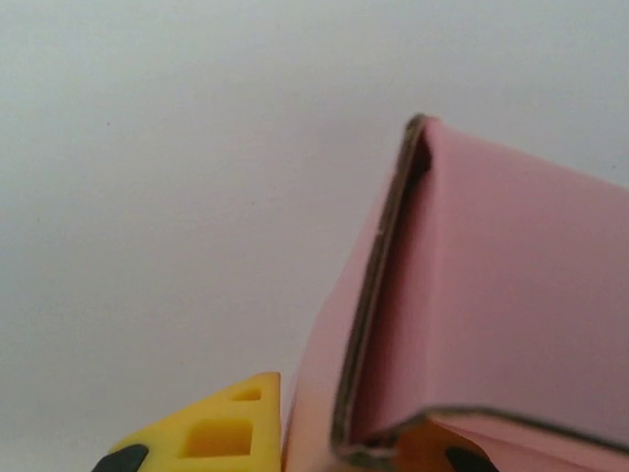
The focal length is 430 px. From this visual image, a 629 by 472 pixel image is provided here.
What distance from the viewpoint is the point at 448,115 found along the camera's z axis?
0.211m

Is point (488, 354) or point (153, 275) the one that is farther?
point (153, 275)

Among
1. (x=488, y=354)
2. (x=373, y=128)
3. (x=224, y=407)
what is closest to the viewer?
(x=224, y=407)

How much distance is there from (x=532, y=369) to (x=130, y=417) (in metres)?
0.157

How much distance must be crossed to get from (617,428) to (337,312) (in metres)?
0.109

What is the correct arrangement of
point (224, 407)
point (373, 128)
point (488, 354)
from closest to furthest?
point (224, 407) < point (488, 354) < point (373, 128)

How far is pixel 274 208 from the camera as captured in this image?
7.66 inches

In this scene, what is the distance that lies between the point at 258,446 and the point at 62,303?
5.98 inches

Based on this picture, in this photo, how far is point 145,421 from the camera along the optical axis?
0.170 meters

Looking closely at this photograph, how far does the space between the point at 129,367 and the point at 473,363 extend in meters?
0.135

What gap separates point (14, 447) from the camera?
165mm

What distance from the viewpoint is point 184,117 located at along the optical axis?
0.664ft

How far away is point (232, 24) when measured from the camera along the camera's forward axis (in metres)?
0.216

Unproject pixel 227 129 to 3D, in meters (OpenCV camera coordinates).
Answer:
(-0.041, -0.050, 0.202)

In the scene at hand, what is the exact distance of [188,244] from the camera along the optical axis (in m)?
0.188

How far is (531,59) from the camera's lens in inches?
8.73

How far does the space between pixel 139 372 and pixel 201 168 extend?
0.093m

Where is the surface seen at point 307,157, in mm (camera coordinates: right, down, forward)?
(-3, -37, 202)

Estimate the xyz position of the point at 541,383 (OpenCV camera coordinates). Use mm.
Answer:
(83, 54, 160)

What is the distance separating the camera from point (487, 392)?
0.154 metres

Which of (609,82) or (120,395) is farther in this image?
(609,82)

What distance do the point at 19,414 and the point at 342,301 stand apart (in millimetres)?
139

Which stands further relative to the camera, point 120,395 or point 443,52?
point 443,52
